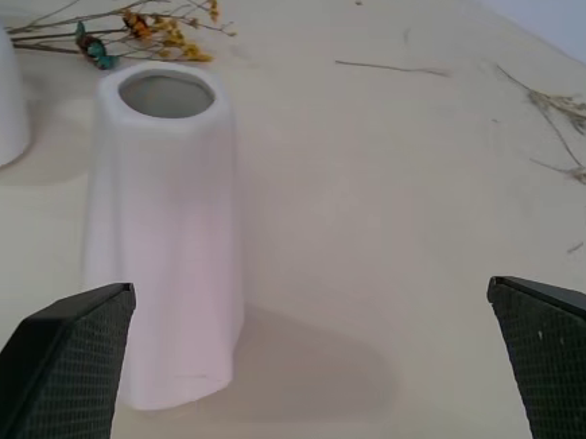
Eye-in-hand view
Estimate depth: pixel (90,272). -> Pixel (90,272) sits about 7.8 in away.
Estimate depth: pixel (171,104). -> Pixel (171,104) sits about 7.7 in away.
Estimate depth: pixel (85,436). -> Pixel (85,436) sits about 2.9 in away.
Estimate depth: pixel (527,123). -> Pixel (527,123) sits about 18.6 in away.
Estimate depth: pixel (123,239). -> Pixel (123,239) sits about 7.4 in away.
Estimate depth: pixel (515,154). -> Pixel (515,154) sits about 16.9 in away.
